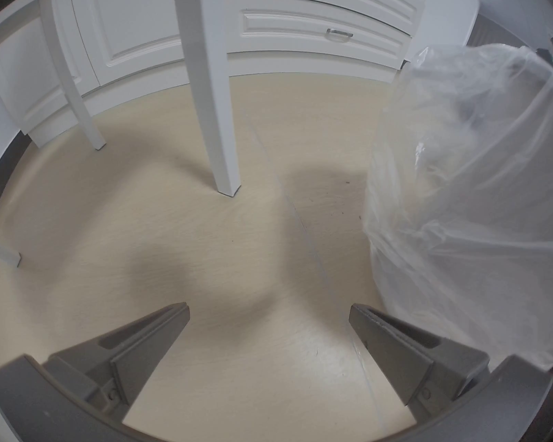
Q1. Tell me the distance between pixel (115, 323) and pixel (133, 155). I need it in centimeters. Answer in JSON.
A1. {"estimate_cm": 29.7}

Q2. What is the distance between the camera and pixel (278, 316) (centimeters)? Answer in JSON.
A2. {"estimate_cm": 17.3}

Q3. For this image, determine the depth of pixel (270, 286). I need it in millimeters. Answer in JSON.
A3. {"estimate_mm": 188}

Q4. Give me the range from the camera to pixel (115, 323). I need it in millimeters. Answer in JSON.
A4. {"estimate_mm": 142}

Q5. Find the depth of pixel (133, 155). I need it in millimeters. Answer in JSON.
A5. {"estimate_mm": 271}

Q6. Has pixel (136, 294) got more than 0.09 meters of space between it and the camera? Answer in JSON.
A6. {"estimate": true}

